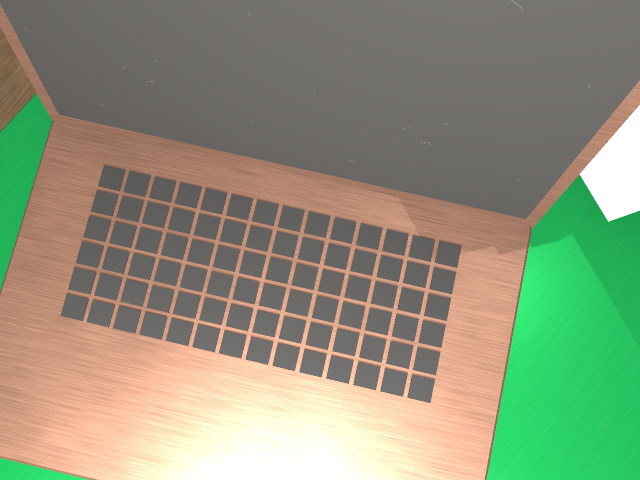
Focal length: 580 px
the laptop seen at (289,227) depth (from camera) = 41.5 centimeters
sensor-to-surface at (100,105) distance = 39.8 centimeters
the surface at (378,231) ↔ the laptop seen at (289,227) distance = 6.3 centimeters
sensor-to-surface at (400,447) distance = 39.5 centimeters
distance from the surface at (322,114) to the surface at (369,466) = 23.4 centimeters
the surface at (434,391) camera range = 40.0 centimeters
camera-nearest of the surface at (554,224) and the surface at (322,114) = the surface at (322,114)
